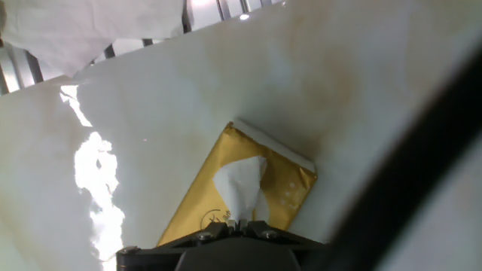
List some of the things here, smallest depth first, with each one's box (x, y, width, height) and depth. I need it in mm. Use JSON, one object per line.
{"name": "gold tissue pack", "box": [157, 120, 160, 125], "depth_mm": 278}
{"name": "white cloth", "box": [2, 0, 181, 77], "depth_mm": 334}

